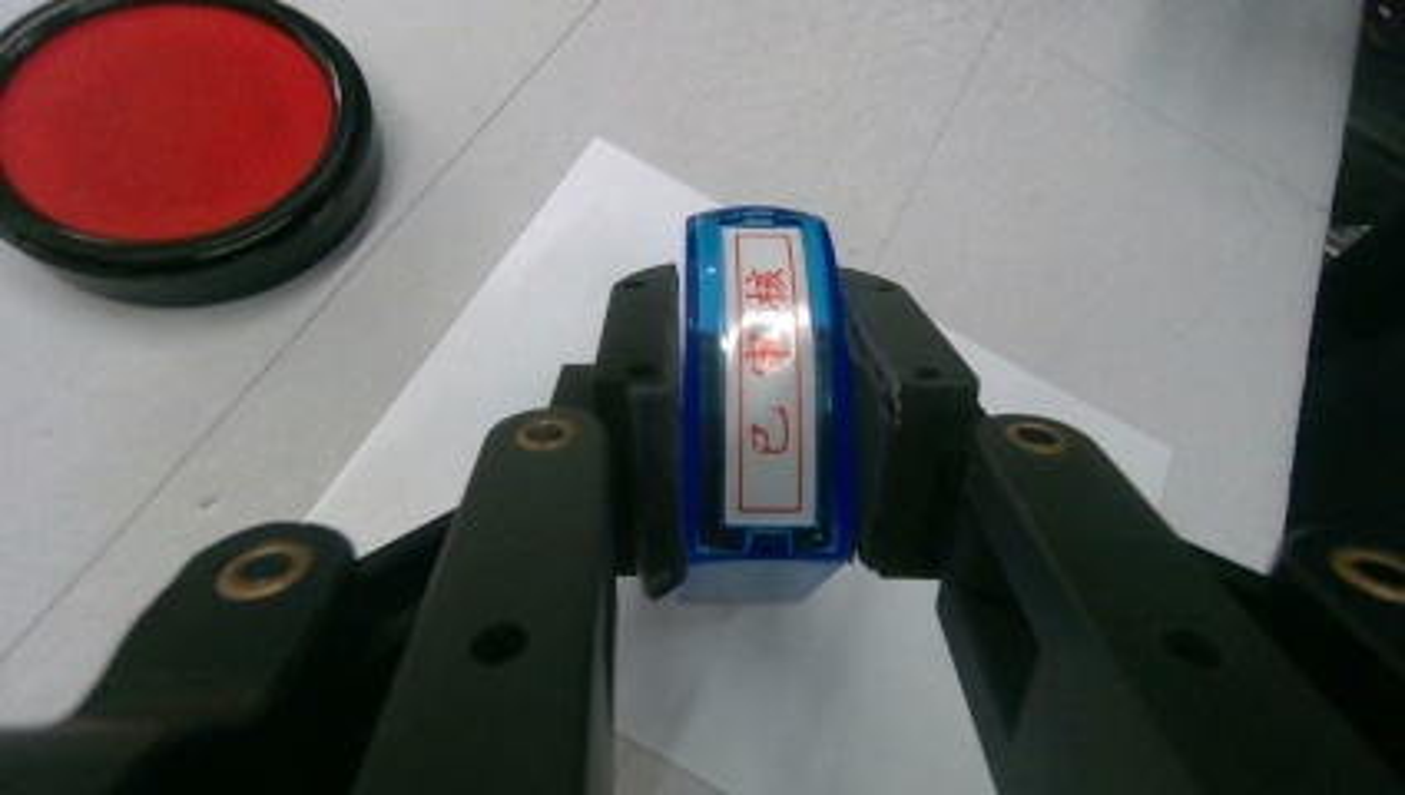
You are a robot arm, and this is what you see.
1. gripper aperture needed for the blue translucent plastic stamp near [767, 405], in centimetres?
2.0 centimetres
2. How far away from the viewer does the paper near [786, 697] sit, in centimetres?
12.8 centimetres
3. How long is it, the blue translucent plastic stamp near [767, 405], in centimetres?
5.3 centimetres
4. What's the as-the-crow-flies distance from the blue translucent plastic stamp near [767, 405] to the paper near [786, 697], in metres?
0.071 metres
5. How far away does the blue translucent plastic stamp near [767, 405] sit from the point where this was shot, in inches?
3.2 inches
